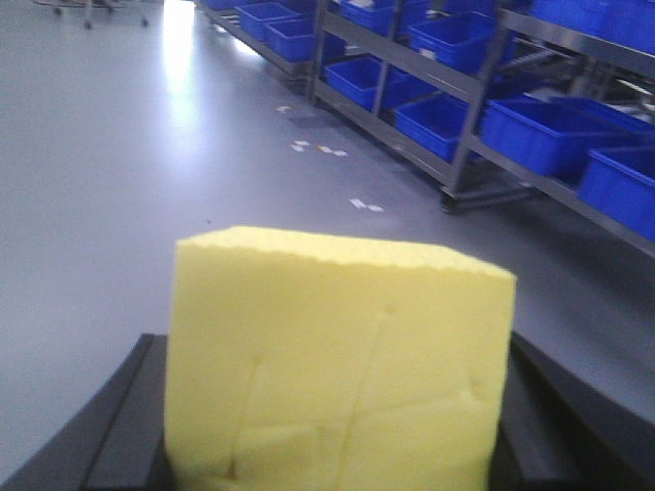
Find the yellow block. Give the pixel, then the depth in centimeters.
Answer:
(343, 362), 8.2 centimeters

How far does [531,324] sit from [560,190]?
51.1 centimetres

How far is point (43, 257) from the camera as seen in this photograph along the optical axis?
1.66m

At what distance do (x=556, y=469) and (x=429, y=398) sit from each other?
0.02m

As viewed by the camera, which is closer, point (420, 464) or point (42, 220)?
point (420, 464)

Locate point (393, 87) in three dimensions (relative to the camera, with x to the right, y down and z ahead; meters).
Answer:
(0.356, -0.763, 2.741)

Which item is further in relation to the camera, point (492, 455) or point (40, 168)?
point (40, 168)

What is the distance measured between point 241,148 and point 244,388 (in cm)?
257.6

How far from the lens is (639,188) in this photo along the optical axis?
157.8cm

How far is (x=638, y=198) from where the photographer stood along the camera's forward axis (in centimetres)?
158.4

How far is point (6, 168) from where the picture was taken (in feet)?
6.82

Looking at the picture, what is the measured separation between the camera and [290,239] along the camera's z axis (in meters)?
0.09

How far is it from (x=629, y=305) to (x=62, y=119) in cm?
264.2

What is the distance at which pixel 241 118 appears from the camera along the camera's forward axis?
2.94m

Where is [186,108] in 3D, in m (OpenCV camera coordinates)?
(-0.811, -0.689, 2.925)

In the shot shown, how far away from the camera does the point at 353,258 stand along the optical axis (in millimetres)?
83

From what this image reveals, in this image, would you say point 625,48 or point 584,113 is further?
point 584,113

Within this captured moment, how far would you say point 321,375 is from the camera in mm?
82
